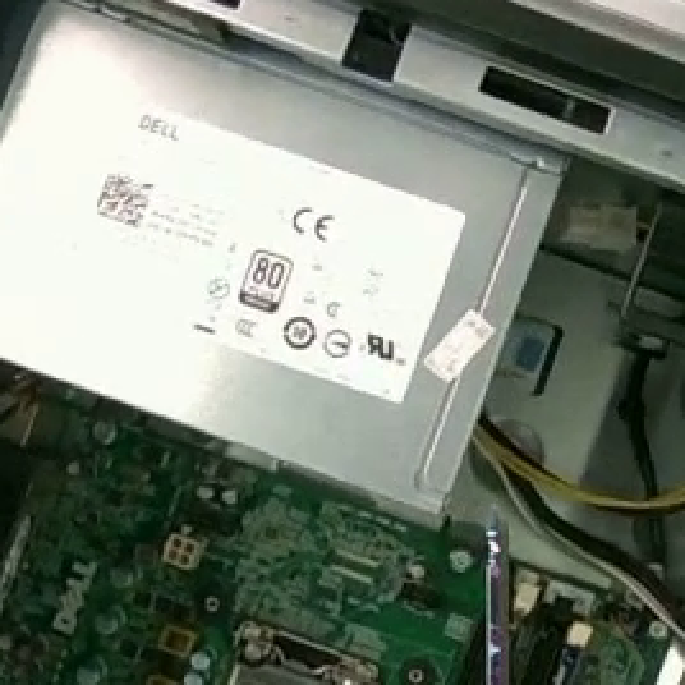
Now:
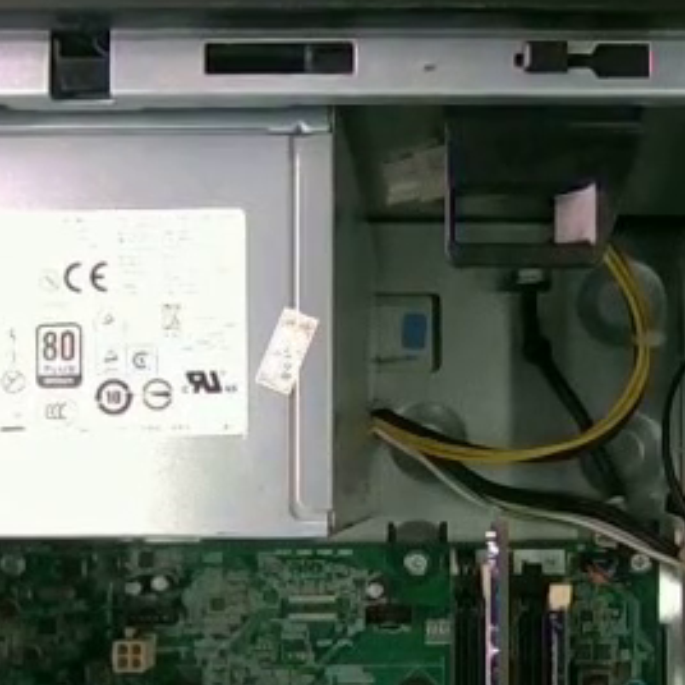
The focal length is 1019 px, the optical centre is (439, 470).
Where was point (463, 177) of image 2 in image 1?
[657, 252]
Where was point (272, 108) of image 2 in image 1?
[521, 139]
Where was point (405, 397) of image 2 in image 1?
[501, 409]
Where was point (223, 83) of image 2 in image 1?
[490, 104]
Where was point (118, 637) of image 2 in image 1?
[175, 531]
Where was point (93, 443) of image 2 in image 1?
[267, 365]
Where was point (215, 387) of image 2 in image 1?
[388, 355]
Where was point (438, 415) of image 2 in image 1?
[524, 435]
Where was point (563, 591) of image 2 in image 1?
[584, 631]
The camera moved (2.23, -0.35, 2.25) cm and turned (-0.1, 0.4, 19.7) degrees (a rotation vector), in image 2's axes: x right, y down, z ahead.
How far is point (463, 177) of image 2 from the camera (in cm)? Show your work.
Match in image 1: (657, 252)
Lens distortion: small
Without the rotation = (657, 252) rotated by (0.1, -0.4, -19.7) degrees = (563, 191)
Shift in x = 563 - 463 = 100 px
Pixels from centre = 563 - 439 = 124 px
Depth = (focal length · move right - pixels from centre · move ahead) / shift = (1019 · 2.23 - 124 · 2.25) / 100 = (2272.37 - 279) / 100 = 1993.37 / 100 = 19.9 cm
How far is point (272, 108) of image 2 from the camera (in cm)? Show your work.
Match in image 1: (521, 139)
Lens distortion: small
Without the rotation = (521, 139) rotated by (0.1, -0.4, -19.7) degrees = (397, 130)
Shift in x = 397 - 272 = 125 px
Pixels from centre = 397 - 439 = -42 px
Depth = (focal length · move right - pixels from centre · move ahead) / shift = (1019 · 2.23 - (-42) · 2.25) / 125 = (2272.37 - (-94.5)) / 125 = 2366.87 / 125 = 18.9 cm
